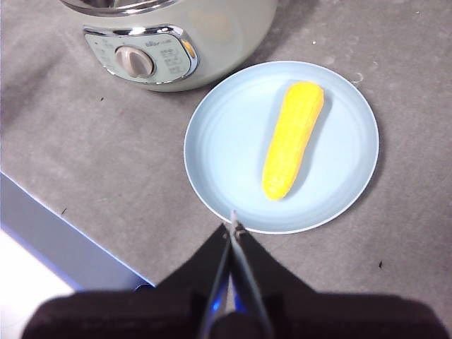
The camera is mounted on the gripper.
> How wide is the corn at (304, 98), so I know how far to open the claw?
Roughly 0.035 m.
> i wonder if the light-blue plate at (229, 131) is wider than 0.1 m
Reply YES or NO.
YES.
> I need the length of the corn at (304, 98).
Roughly 0.131 m.
